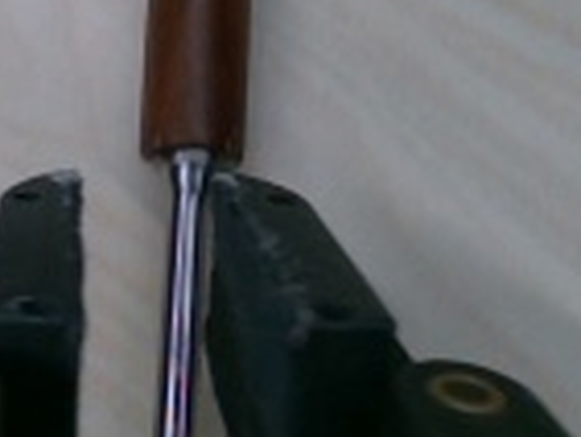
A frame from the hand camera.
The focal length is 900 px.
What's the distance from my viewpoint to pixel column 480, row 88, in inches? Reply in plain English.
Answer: Relative to the camera, pixel column 480, row 88 sits at a depth of 6.5 inches.
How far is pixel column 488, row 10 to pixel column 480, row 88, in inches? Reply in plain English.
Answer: Pixel column 480, row 88 lies at a distance from pixel column 488, row 10 of about 0.6 inches.
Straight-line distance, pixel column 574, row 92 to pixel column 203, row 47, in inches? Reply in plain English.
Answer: From pixel column 574, row 92 to pixel column 203, row 47 it is 2.5 inches.
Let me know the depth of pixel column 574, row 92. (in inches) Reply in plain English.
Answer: From the lens, pixel column 574, row 92 is about 6.6 inches away.
